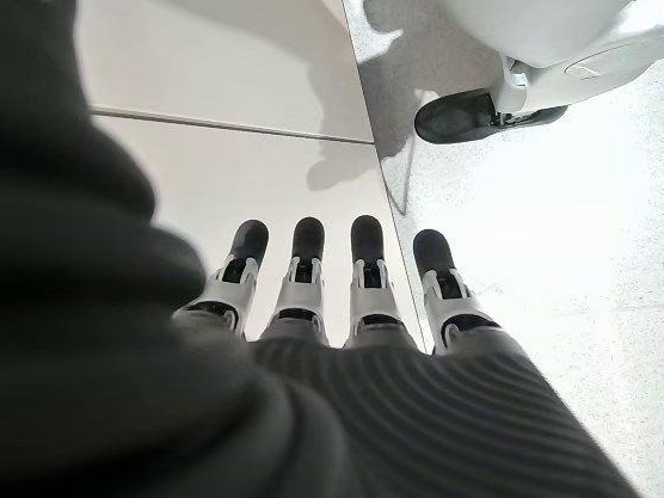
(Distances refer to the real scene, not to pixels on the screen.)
How far off is the spot at 545,151 from the spot at 560,364? ~29.0 cm
How far away does the spot at 535,281 sit from the point where this was shot? ~49.8 cm
depth of the spot at 545,151 ~46.1 cm
Note to self: check how much farther the spot at 364,48 is from the camera than the spot at 233,42. ~28.9 cm
Give the 3D distance separating the spot at 535,281 and the spot at 662,229. ~14.6 cm
I'm checking: the spot at 662,229 further than 100 cm from the camera? No
For this image, determine the depth of the spot at 561,196. ~46.6 cm
Give the depth of the spot at 560,364 relative to the camera. ~50.6 cm
